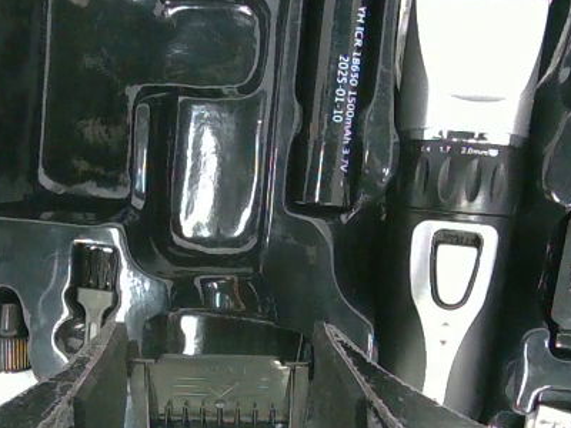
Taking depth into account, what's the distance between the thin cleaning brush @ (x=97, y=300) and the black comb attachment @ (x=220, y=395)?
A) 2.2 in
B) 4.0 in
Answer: A) 2.2 in
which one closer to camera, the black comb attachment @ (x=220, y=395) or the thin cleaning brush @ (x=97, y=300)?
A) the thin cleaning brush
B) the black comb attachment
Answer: B) the black comb attachment
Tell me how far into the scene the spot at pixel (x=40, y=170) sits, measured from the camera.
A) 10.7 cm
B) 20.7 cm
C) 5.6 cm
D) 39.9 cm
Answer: B) 20.7 cm
